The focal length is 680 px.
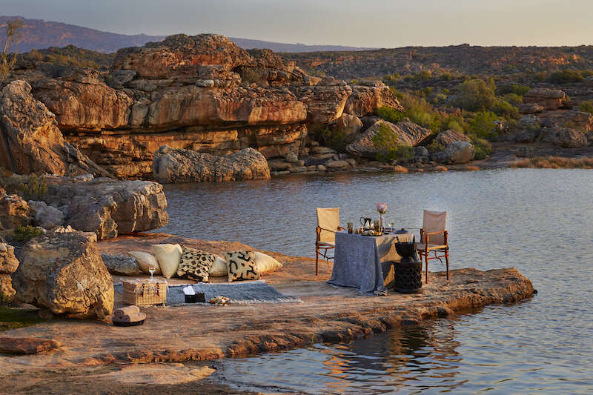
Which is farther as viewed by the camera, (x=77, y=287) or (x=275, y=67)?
(x=275, y=67)

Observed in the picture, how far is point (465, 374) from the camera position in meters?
6.75

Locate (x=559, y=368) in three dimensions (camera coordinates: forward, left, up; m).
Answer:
(6.93, -2.69, -1.75)

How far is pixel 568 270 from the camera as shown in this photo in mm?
11852

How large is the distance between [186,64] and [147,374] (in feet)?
109

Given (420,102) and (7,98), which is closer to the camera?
(7,98)

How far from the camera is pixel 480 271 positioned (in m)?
11.0

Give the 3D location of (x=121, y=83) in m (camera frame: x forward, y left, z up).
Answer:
(36.16, 9.31, 6.09)

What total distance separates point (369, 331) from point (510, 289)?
2950 mm

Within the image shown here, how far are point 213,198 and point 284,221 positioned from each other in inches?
286

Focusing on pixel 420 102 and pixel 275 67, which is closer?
pixel 275 67

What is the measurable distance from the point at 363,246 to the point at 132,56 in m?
31.1

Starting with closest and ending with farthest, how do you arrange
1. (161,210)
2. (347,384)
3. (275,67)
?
(347,384)
(161,210)
(275,67)

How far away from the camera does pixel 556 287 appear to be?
10.5 m

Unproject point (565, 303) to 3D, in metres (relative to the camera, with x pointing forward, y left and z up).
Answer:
(9.55, -3.79, -1.49)

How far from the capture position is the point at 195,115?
36.4 metres

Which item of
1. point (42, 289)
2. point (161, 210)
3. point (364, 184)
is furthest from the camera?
point (364, 184)

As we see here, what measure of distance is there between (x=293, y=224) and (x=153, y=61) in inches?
864

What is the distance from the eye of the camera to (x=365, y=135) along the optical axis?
42.2 m

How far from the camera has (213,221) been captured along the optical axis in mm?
19609

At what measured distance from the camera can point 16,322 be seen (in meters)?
7.52

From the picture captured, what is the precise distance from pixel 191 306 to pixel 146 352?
6.69 ft

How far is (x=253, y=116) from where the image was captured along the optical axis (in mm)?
37812
